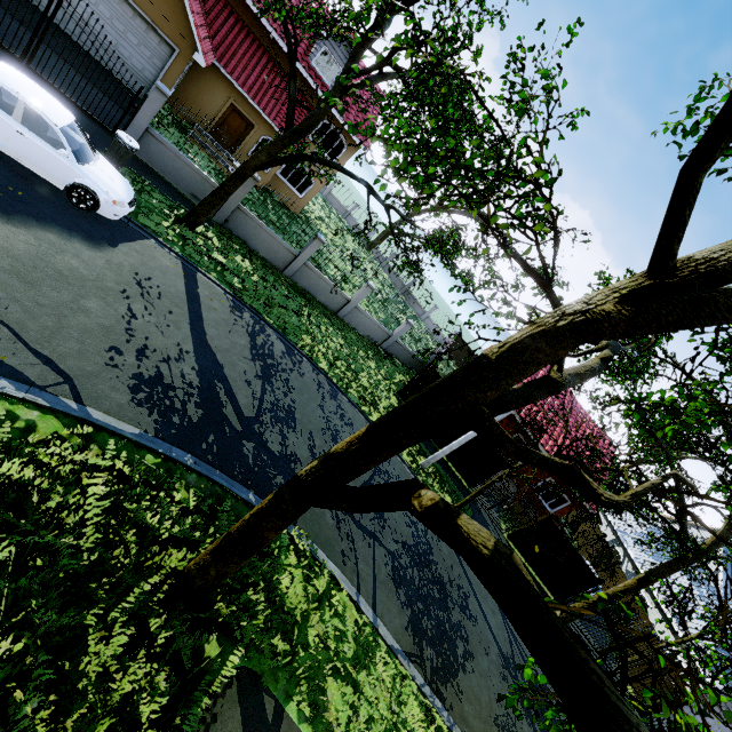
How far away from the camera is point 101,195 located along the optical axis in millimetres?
9211

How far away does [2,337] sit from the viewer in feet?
19.7

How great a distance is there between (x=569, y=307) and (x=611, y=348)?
11.7ft

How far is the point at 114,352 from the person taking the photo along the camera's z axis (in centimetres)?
749

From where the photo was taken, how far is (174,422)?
7.58 m

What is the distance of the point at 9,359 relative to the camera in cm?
589

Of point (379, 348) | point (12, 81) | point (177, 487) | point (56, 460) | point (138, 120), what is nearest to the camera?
point (56, 460)

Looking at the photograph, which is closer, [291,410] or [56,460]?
[56,460]

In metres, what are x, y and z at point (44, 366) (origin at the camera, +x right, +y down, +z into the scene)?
(-5.48, 0.01, 6.23)

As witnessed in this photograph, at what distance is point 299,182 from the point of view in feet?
80.0

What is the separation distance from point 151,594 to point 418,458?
12.2 metres

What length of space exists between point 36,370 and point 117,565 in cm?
351

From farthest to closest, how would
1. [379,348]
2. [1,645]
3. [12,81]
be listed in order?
[379,348] > [12,81] > [1,645]

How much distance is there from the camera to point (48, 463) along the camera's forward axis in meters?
5.34

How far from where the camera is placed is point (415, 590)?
10383 millimetres

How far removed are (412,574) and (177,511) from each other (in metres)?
7.31

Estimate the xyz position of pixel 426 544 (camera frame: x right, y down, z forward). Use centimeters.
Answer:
(203, 604, 1236)

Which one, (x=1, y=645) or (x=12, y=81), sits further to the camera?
(x=12, y=81)

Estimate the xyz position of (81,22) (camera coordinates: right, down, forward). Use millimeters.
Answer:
(-10556, -12765, 13594)

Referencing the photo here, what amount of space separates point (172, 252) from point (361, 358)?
9.81m

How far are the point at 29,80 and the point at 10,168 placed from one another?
2.11 meters

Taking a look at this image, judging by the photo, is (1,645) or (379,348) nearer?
(1,645)

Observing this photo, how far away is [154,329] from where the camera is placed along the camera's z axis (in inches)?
344
